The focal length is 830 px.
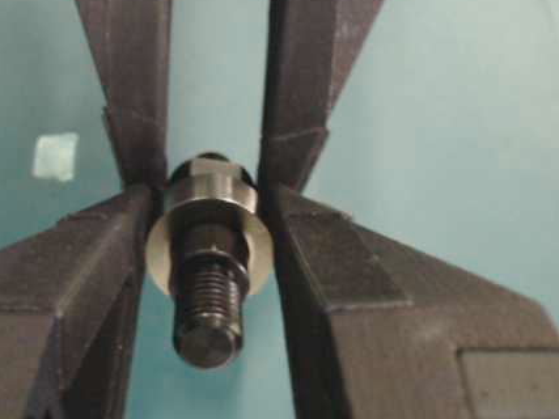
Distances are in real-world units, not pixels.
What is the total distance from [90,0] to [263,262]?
0.201ft

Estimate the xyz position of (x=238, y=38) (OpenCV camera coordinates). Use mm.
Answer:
(-12, -52, 252)

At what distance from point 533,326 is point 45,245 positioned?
62 mm

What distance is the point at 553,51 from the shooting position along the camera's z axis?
0.283m

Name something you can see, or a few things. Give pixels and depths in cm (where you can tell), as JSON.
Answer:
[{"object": "pale tape scrap", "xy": [55, 155], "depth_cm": 22.0}, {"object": "washer", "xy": [165, 248], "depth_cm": 15.9}, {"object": "dark shaft", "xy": [210, 308]}]

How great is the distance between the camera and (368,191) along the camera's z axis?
23.9 cm

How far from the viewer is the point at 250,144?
238 millimetres

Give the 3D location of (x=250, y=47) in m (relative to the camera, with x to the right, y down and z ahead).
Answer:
(-0.009, -0.049, 0.251)

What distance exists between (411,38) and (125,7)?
158 millimetres

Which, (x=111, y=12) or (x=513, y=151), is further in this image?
(x=513, y=151)

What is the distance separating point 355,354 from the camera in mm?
78

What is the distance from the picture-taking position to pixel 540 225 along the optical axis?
248 mm

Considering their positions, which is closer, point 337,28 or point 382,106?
point 337,28

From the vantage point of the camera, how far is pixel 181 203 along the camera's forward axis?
15.6 cm

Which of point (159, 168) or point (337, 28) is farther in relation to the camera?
point (159, 168)

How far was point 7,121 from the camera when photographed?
22.2 centimetres

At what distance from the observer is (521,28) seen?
0.284 m

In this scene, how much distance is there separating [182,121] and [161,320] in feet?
0.187
